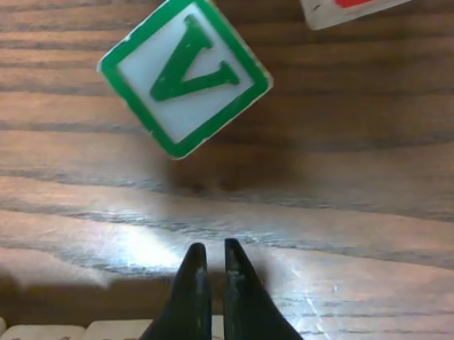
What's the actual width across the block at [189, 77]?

2.9 cm.

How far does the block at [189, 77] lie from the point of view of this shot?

8.4 cm.

